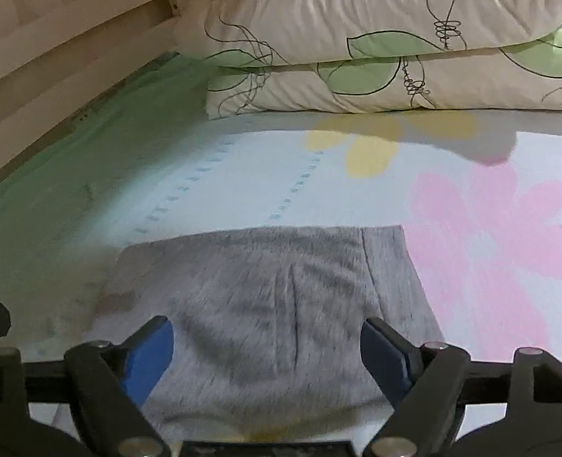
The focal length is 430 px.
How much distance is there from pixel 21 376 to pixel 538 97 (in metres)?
0.590

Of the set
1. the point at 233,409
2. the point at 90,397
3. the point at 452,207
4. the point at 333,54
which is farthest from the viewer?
the point at 333,54

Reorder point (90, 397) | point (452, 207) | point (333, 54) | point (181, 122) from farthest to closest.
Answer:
1. point (181, 122)
2. point (333, 54)
3. point (452, 207)
4. point (90, 397)

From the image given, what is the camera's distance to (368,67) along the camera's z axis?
1.804ft

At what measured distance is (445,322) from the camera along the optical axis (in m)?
0.309

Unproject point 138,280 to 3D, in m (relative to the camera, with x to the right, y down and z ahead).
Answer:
(-0.141, 0.052, 0.415)

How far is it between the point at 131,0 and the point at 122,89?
0.750 ft

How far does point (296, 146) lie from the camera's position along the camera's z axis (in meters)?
0.577

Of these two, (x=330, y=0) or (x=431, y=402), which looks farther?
(x=330, y=0)

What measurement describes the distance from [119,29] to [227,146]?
540mm

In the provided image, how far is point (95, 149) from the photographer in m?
0.734

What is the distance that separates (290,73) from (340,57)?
8.7cm

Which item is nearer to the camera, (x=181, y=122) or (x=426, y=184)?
(x=426, y=184)

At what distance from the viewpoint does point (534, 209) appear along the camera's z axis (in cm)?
38.3

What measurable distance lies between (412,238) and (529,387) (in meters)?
0.330

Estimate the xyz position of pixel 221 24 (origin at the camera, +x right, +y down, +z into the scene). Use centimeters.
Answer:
(-9.0, -31.0, 60.9)

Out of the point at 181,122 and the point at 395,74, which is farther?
the point at 181,122

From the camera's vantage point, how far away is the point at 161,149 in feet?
2.189

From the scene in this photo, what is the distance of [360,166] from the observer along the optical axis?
0.506 metres

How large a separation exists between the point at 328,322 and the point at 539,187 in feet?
0.905

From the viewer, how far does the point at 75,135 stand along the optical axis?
79.3 centimetres

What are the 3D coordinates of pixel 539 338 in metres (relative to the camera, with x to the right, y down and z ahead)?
(0.191, 0.081, 0.275)

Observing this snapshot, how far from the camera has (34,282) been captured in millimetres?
454
